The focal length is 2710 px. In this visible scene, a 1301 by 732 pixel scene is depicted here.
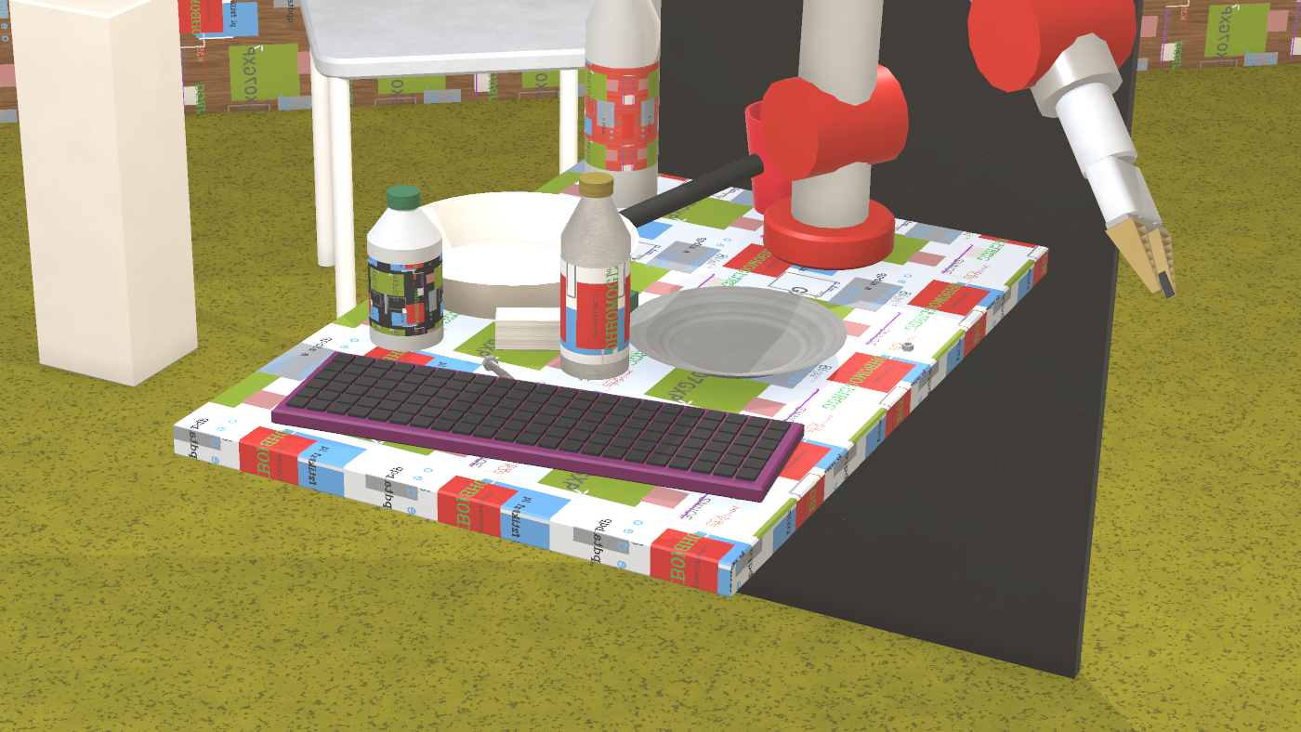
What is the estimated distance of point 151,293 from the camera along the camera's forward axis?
12.397 ft

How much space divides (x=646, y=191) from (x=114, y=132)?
1114 mm

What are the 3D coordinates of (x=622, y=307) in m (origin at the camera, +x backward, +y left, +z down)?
(-2.382, 0.025, -0.051)

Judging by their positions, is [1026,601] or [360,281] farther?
[360,281]

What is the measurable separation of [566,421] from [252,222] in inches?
85.79

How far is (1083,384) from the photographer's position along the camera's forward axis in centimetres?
297.3

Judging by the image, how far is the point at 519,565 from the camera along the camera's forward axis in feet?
10.967

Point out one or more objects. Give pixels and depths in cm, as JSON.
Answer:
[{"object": "bottle", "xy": [595, 284], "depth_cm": 236.1}, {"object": "block", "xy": [528, 329], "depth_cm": 244.4}]

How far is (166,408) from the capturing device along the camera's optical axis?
373.3 cm

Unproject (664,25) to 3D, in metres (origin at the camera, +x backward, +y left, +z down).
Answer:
(-3.044, -0.016, -0.382)

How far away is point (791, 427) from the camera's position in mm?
2285

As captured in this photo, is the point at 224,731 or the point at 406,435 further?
the point at 224,731

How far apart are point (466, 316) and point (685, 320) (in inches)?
8.03

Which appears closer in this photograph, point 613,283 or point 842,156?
point 613,283

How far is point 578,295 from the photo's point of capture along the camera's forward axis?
2.369m

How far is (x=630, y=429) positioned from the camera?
7.448ft

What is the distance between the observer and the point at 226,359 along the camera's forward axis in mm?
3884

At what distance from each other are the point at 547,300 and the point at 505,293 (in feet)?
0.140
